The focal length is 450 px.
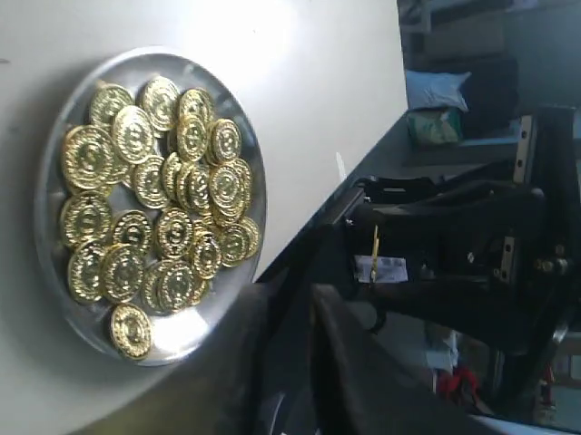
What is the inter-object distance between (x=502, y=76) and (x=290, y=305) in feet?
9.06

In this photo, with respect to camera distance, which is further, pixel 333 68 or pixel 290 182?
pixel 333 68

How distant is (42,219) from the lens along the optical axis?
0.710 ft

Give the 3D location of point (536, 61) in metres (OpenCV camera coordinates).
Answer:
(1.446, -0.798, 2.642)

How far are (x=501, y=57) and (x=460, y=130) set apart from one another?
1.862ft

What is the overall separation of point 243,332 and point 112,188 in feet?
0.64

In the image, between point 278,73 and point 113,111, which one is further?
point 278,73

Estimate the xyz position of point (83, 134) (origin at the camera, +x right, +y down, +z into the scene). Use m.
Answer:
(-0.108, -0.033, 0.237)

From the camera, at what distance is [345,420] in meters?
0.07

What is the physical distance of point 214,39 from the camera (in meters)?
0.35

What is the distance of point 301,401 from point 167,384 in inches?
20.38

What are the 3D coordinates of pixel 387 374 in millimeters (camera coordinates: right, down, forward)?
(17, 30, 76)

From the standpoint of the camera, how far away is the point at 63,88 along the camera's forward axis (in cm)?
23.6

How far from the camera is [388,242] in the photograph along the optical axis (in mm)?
510

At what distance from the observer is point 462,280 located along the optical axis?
0.835 feet

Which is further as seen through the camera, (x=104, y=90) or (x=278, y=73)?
(x=278, y=73)

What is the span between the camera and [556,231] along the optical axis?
22.2 cm

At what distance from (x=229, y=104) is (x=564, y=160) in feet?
0.74

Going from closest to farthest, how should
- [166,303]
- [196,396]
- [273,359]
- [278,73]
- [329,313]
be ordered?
[196,396], [329,313], [166,303], [278,73], [273,359]

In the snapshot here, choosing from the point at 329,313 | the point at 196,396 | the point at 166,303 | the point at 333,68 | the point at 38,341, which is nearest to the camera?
the point at 196,396

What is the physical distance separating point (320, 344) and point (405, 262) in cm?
44.5

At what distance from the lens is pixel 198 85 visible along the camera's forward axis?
1.057ft

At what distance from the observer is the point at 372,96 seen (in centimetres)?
69.4
